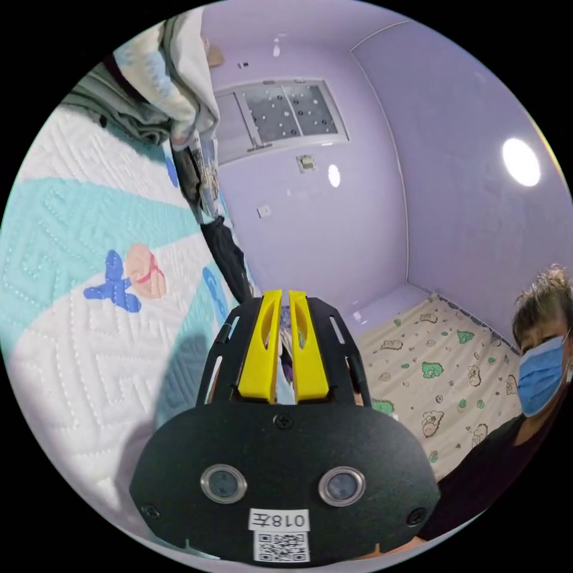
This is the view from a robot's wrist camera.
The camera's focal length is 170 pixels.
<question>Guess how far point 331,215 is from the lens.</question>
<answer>6.3ft</answer>
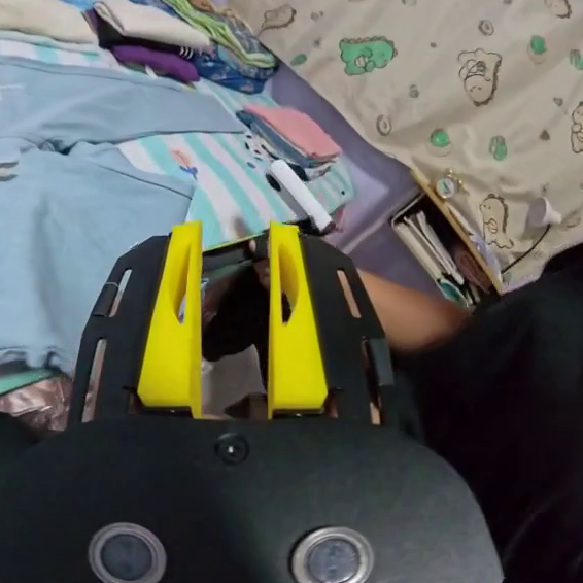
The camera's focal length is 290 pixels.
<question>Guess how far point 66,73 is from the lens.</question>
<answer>1.3ft</answer>
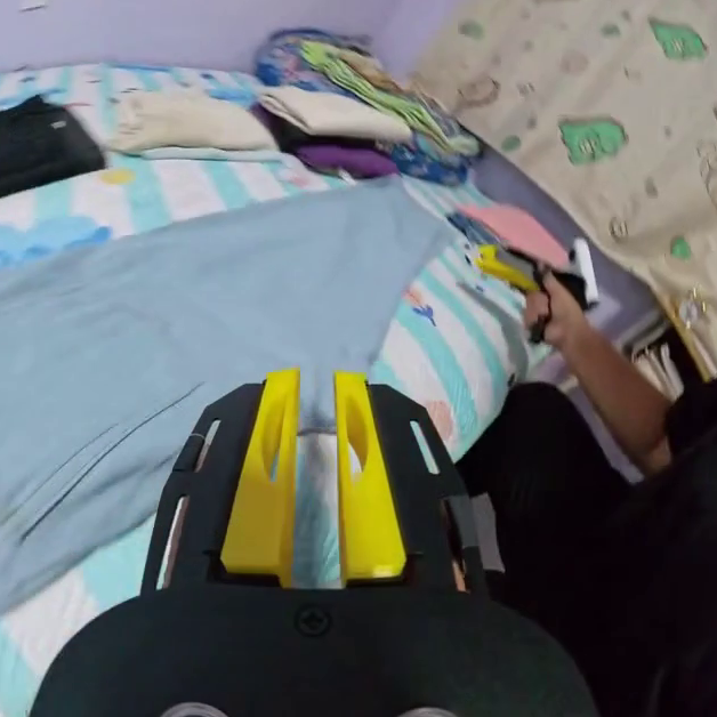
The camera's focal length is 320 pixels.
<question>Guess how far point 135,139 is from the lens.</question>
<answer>1.6ft</answer>
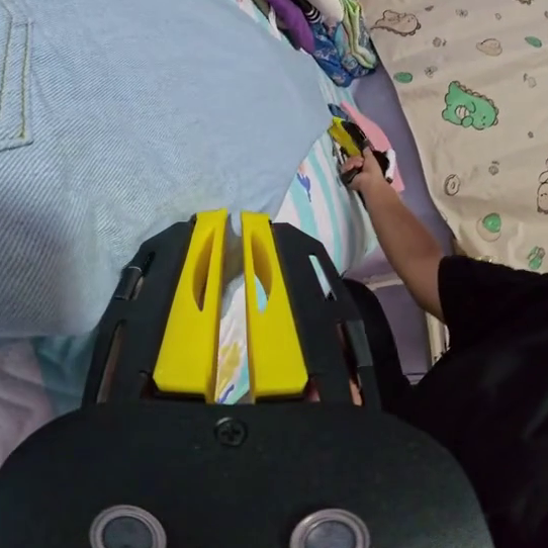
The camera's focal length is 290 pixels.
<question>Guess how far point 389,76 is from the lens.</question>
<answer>3.7ft</answer>
